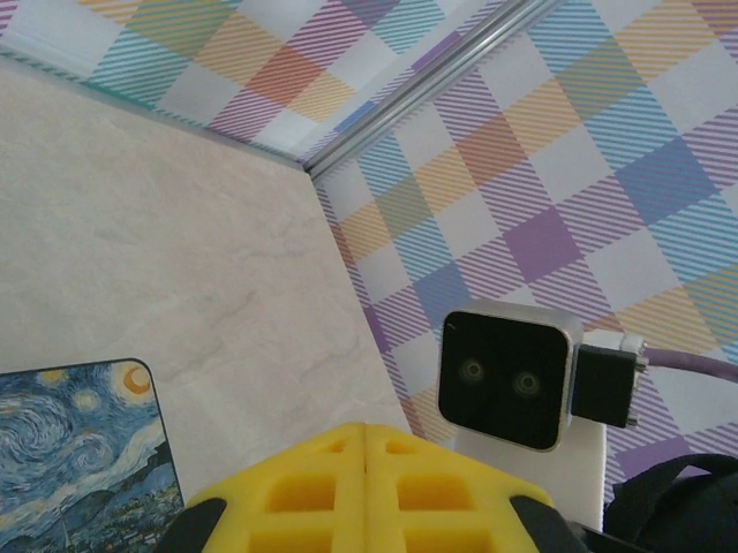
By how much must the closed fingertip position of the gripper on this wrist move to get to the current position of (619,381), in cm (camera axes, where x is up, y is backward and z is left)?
(0.4, -4.2, -7.7)

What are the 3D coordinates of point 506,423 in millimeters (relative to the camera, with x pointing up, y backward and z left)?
(-47, -145, -46)

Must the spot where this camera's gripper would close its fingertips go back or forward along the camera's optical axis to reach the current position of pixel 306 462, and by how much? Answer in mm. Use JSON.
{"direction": "back", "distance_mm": 20}

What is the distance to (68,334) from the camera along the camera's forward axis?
37.7 centimetres

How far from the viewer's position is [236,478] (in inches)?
2.70

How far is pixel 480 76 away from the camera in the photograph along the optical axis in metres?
0.745

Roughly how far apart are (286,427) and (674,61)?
68.8 centimetres

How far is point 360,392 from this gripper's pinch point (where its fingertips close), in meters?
0.582

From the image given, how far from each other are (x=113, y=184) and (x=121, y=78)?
162 mm

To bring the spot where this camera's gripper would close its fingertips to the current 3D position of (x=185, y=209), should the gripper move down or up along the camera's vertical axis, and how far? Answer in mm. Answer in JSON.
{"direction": "up", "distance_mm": 120}

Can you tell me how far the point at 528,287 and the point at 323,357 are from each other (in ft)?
1.084

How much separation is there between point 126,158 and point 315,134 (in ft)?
1.232

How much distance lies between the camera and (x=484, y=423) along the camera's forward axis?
149 mm

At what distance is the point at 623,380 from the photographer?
134 mm

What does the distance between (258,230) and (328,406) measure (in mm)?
262

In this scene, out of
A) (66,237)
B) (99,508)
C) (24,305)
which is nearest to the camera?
(99,508)

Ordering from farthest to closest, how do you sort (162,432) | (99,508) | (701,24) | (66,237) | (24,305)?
(701,24)
(66,237)
(24,305)
(162,432)
(99,508)

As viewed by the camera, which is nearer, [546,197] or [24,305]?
[24,305]

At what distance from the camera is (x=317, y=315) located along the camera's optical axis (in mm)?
666

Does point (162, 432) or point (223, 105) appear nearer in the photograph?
point (162, 432)

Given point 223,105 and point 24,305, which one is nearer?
point 24,305

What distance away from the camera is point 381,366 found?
28.93 inches

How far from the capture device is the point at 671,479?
19.7 centimetres

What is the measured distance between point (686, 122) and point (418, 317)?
0.473 m

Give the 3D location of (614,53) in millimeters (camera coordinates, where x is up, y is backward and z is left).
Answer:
(321, -639, -359)

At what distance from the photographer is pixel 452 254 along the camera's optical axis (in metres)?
0.761

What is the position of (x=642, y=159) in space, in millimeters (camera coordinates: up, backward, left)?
(163, -616, -385)
